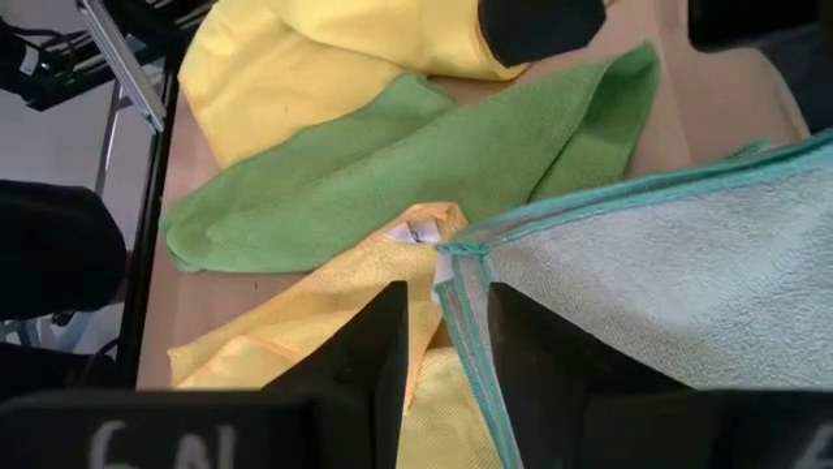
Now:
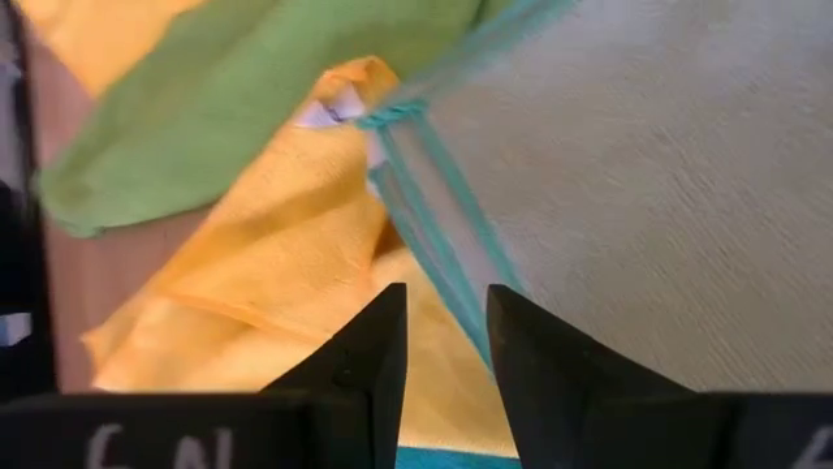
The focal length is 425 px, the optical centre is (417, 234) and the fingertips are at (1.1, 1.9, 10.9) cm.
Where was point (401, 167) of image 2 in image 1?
[461, 289]
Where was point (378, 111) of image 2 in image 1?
[450, 243]
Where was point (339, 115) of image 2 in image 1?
[419, 237]
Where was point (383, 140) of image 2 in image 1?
[451, 266]
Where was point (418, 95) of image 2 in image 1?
[481, 240]
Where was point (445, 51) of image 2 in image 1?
[506, 213]
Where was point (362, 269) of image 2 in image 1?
[416, 356]
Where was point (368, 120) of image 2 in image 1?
[442, 249]
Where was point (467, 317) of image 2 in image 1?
[489, 410]
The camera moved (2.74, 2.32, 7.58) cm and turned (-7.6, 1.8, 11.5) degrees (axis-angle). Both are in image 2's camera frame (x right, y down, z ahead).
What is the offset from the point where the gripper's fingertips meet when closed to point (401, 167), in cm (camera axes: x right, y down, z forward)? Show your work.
Match in image 1: (461, 289)
Lens distortion: small
With the camera's turn undone = (461, 289) rotated by (7.6, -1.8, -11.5) degrees = (452, 224)
Disparity in y = 224 - 167 = 57 px
Pixels from centre = 224 - 234 = -10 px
Depth = (focal length · move down - pixels from centre · move ahead) / disparity = (425 · 2.32 - (-10) · 7.58) / 57 = (986 - (-75.8)) / 57 = 1061.8 / 57 = 18.6 cm
Right of the camera = (x - centre x) · depth / focal length = (401 - 417) · 18.6 / 425 = -0.7 cm
Down from the camera = (y - centre y) · depth / focal length = (167 - 234) · 18.6 / 425 = -2.9 cm
Offset = (right, down, depth) - fingertips = (-0.7, -2.9, 18.6) - (1.1, 1.9, 10.9) = (-1.8, -4.8, 7.7) cm
Between the fingers? no
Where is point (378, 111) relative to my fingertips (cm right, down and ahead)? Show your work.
Match in image 1: (450, 243)
Lens distortion: small
With the camera's turn undone = (450, 243) rotated by (7.6, -1.8, -11.5) degrees = (432, 181)
Disparity in y = 181 - 111 = 70 px
Pixels from centre = 181 - 234 = -53 px
Depth = (focal length · move down - pixels from centre · move ahead) / disparity = (425 · 2.32 - (-53) · 7.58) / 70 = (986 - (-401.74)) / 70 = 1387.74 / 70 = 19.8 cm
Right of the camera = (x - centre x) · depth / focal length = (378 - 417) · 19.8 / 425 = -1.8 cm
Down from the camera = (y - centre y) · depth / focal length = (111 - 234) · 19.8 / 425 = -5.7 cm
Offset = (right, down, depth) - fingertips = (-1.8, -5.7, 19.8) - (1.1, 1.9, 10.9) = (-2.9, -7.6, 8.9) cm
Between the fingers? no
